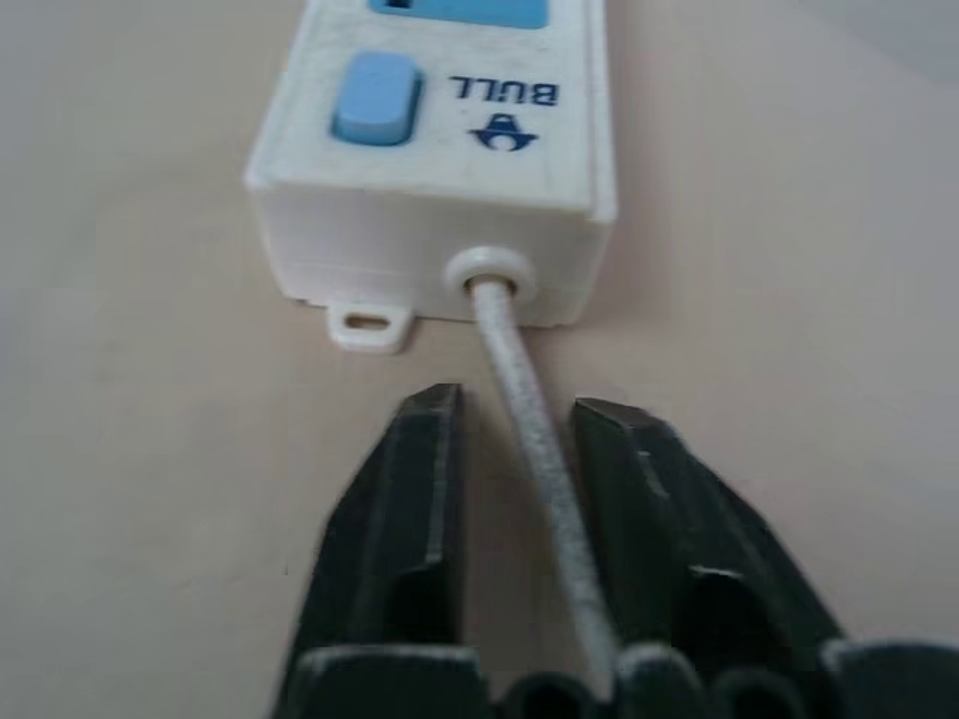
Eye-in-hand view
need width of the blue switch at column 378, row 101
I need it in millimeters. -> approximately 13 mm
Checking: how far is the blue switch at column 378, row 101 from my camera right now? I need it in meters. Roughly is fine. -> approximately 0.10 m
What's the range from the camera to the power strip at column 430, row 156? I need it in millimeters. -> approximately 106 mm
